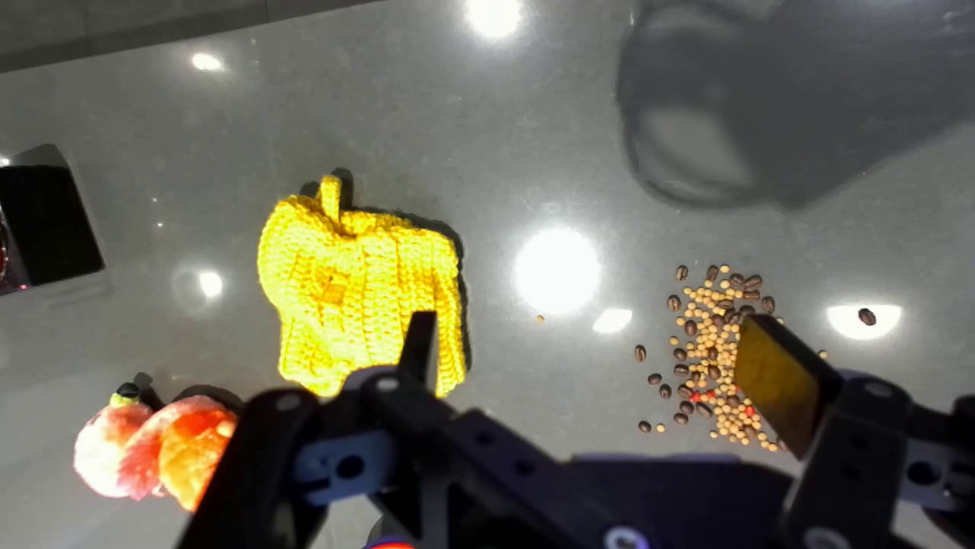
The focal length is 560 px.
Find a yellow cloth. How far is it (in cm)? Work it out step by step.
Position in the image: (356, 269)
Opposite edges: (266, 294), (457, 280)
Size in the image = √((457 - 266)² + (294 - 280)²) = 192 px
Actual size ≈ 15.4 cm
Distance from the camera = focal length × actual size / size in the image = 560 × 15.4 / 192 = 44.9 cm
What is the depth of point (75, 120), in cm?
52.7
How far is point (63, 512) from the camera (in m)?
0.658
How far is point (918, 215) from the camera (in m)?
0.360
